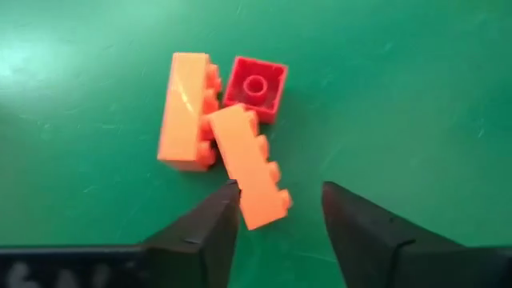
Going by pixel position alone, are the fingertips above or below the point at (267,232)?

above

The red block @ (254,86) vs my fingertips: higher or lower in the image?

higher

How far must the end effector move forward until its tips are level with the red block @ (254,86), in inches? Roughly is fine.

3

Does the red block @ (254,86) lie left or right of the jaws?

left

